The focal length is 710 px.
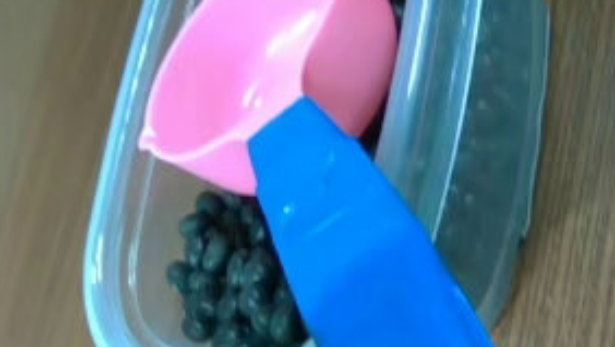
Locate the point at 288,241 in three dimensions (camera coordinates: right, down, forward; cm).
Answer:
(-0.3, 1.2, 12.7)

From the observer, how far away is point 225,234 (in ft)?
0.672

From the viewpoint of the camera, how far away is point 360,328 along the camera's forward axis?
0.105 meters

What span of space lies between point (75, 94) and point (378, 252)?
1.232 feet

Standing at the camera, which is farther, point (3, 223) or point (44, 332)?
point (3, 223)

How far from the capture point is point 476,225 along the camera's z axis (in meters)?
0.160

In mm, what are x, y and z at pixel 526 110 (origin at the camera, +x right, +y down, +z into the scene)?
(57, -16, 178)

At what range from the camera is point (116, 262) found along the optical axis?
20.5cm

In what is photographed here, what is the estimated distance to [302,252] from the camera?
0.402ft

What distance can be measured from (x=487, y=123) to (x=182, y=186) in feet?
0.322

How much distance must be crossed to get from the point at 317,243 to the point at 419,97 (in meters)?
0.034

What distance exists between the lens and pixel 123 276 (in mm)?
204

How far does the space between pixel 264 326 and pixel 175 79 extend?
0.272 ft

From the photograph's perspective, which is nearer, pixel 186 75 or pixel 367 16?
pixel 367 16

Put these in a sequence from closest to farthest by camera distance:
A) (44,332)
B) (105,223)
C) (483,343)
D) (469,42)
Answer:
(483,343) → (469,42) → (105,223) → (44,332)

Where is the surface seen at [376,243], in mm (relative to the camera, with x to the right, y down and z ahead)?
(11, 11, 112)

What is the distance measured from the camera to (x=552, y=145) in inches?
7.56

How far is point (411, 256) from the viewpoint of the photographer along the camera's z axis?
0.351ft

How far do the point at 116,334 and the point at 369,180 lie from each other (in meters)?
0.100

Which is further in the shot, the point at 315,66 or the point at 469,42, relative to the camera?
the point at 315,66

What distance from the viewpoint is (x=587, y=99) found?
18.7 centimetres

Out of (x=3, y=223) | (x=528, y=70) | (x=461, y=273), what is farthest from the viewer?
(x=3, y=223)

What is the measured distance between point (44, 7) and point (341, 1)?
0.398 meters
